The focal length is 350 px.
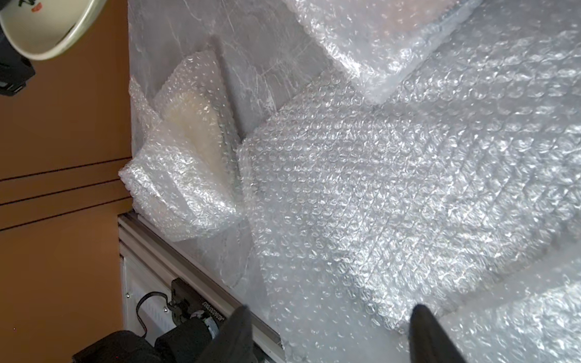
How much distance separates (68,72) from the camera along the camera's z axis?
57.5 centimetres

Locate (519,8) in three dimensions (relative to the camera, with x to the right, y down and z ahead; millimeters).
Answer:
(135, -94, 178)

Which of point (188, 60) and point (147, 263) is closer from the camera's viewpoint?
point (188, 60)

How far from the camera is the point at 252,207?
0.385 metres

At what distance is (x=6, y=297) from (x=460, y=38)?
0.740 metres

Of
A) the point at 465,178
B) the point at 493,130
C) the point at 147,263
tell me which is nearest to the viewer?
the point at 493,130

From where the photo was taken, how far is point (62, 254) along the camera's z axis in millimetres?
670

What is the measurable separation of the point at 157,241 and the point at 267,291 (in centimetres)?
28.2

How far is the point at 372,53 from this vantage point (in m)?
0.207

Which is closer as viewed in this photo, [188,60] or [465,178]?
[465,178]

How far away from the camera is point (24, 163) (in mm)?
582

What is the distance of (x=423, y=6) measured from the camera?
0.188 meters

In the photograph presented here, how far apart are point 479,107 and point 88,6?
23.4cm

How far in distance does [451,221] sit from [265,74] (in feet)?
0.723

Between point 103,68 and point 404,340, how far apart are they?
1.946 feet

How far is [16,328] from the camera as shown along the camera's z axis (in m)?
0.658

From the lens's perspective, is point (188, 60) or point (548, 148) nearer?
point (548, 148)

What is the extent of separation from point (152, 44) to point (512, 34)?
1.550 ft

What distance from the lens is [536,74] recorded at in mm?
180

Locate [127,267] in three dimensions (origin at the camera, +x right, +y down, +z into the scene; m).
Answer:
(-0.302, 0.145, 0.728)

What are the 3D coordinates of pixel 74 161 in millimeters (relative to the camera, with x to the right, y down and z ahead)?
(-357, -37, 630)

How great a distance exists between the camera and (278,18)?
1.047 ft

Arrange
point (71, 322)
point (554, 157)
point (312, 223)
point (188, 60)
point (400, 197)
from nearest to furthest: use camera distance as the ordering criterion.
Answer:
point (554, 157) → point (400, 197) → point (312, 223) → point (188, 60) → point (71, 322)
